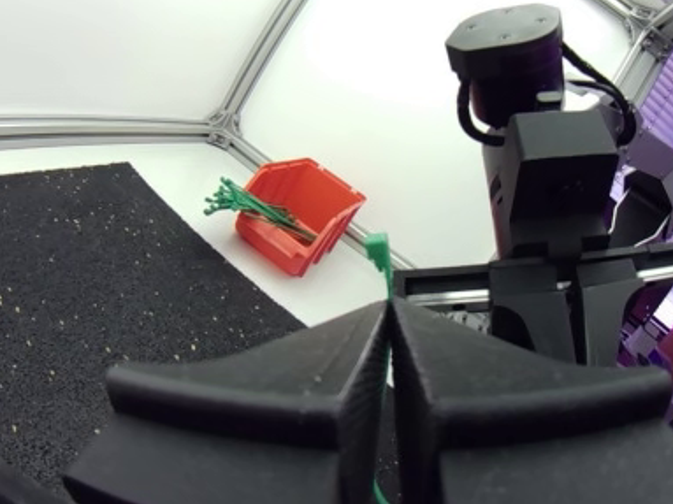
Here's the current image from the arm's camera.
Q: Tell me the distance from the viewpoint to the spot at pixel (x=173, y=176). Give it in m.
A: 0.67 m
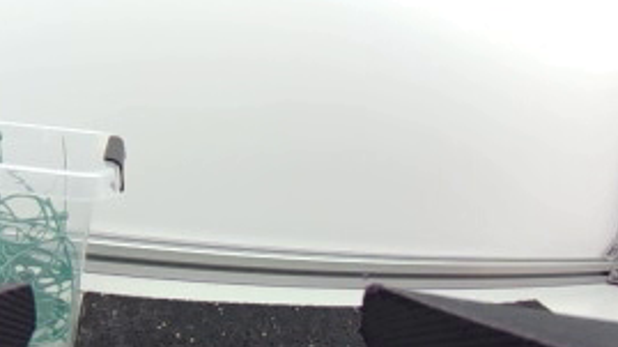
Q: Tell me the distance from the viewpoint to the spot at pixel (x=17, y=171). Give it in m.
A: 0.27 m
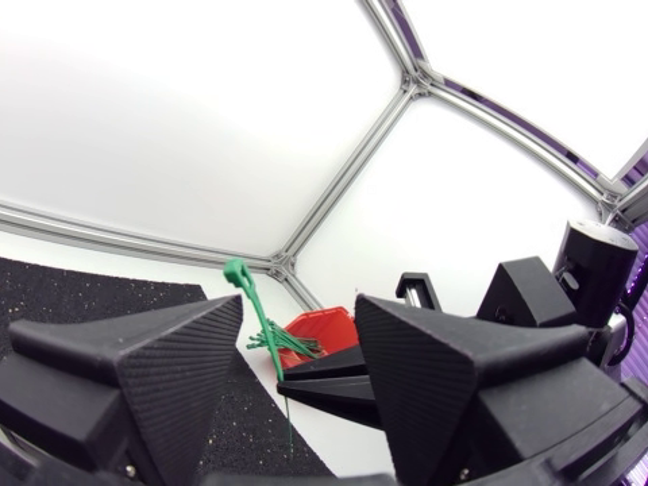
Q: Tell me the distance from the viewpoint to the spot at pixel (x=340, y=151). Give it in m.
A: 0.86 m
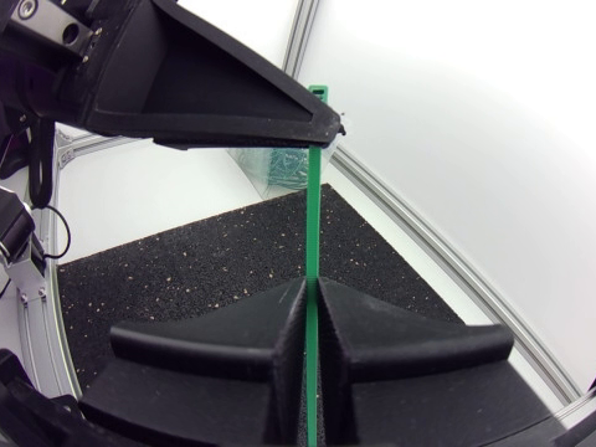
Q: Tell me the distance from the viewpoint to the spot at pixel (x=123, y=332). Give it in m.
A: 0.04 m
